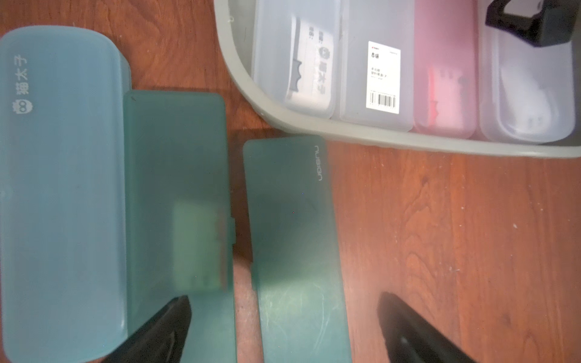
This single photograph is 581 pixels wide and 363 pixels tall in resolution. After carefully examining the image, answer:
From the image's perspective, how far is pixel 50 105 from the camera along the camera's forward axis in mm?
139

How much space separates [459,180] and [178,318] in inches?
10.83

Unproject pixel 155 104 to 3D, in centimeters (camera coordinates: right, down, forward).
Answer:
(-9.4, -5.5, 14.5)

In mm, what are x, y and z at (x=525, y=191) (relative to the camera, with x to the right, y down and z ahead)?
(278, 4, 236)

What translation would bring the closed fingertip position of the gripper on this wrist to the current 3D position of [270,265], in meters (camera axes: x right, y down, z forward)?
(-0.012, 0.004, 0.056)

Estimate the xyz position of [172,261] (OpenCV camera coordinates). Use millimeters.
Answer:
(-79, 49, 142)

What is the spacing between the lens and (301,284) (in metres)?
0.155

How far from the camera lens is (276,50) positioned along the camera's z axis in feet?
0.520

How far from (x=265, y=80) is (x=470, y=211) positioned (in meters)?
0.248

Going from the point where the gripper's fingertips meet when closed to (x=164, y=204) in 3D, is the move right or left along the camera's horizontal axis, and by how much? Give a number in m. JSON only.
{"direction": "left", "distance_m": 0.086}

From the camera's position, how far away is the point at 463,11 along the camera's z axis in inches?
8.19

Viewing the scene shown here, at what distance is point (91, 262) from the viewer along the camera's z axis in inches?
5.48

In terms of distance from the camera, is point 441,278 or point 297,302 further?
point 441,278

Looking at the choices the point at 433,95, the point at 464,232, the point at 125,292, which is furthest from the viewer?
the point at 464,232

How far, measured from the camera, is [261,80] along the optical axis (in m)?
0.155

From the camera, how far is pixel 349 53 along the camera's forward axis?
175mm

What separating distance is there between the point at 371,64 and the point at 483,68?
0.129 metres

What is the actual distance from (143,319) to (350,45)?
25.2cm

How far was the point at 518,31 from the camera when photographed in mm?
167

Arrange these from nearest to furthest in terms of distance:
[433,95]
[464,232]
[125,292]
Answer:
[125,292], [433,95], [464,232]

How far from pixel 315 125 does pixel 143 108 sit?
0.122 m

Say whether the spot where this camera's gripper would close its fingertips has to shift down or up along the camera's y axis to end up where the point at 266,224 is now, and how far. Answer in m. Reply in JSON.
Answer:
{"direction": "up", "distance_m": 0.024}

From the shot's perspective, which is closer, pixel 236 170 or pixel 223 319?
pixel 223 319

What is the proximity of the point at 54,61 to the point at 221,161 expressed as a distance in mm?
131

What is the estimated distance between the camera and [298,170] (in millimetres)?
160

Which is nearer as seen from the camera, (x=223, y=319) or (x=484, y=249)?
(x=223, y=319)

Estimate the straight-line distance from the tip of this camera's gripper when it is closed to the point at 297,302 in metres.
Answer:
0.066
